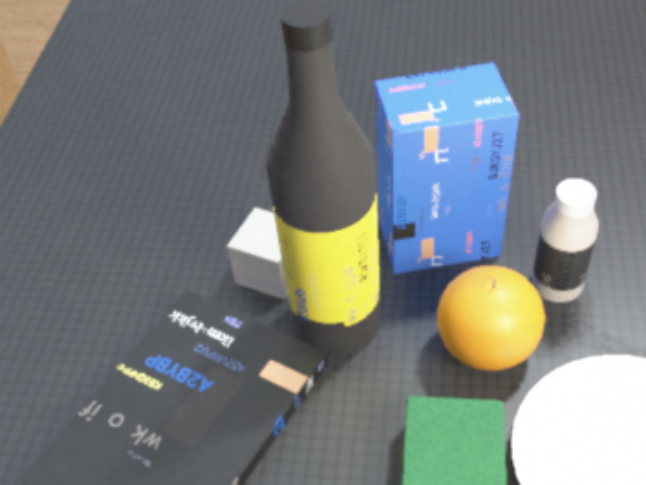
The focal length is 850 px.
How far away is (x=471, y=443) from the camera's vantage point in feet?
1.970

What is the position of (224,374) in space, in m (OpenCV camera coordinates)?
(-0.080, 0.106, 0.683)

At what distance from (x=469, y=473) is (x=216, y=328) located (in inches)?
9.76

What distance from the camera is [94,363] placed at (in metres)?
0.720

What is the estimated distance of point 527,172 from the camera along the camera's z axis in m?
0.840

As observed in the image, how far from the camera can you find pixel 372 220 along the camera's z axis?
24.40 inches

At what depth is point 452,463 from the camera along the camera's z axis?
0.591 m

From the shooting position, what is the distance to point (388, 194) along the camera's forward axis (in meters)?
0.717

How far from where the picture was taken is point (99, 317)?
754mm

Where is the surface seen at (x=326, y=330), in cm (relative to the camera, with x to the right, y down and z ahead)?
(0.3, 7.1, 68.1)

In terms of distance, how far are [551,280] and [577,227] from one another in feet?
0.207

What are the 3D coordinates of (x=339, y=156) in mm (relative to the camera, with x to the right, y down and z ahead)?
(11, -57, 563)

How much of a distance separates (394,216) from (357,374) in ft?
0.440

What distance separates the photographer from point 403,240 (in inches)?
28.84

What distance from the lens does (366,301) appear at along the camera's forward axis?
0.671 m
